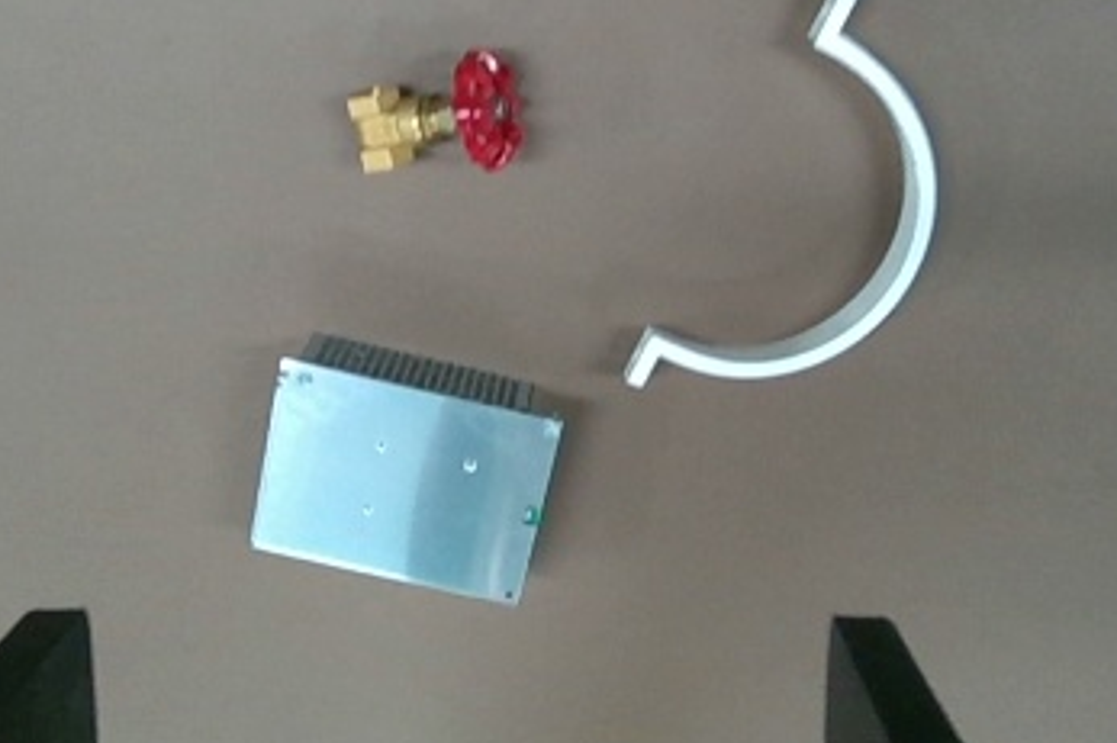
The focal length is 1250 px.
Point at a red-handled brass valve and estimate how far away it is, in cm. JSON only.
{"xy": [394, 120], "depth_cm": 54.3}
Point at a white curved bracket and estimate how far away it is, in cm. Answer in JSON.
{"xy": [745, 361], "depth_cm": 56.7}
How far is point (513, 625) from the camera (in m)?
0.633
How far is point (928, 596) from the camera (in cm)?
61.8
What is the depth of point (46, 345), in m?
0.606
